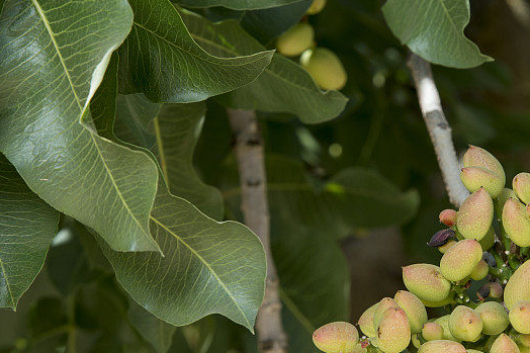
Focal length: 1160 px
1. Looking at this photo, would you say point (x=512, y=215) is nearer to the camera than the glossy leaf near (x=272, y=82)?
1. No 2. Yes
2.
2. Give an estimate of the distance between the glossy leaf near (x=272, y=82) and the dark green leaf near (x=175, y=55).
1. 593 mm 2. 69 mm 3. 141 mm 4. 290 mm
2.
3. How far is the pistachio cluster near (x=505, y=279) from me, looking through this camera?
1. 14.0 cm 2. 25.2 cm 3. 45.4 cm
3.
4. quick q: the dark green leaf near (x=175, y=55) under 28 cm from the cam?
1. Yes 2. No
2.
